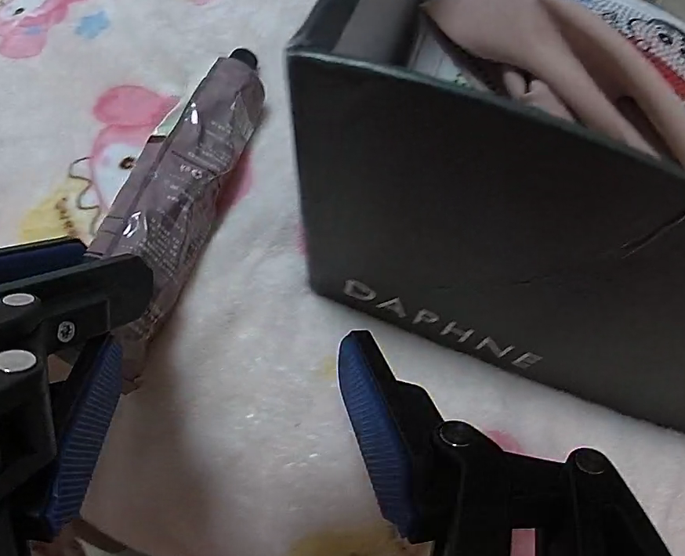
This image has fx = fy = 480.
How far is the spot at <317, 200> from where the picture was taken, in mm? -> 113 mm
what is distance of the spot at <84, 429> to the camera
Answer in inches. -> 3.1 in
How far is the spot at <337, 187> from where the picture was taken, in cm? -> 10.6 cm
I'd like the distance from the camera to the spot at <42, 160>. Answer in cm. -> 17.2 cm
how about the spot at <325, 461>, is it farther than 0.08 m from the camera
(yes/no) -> yes
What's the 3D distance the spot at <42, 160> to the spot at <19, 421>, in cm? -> 15.6 cm
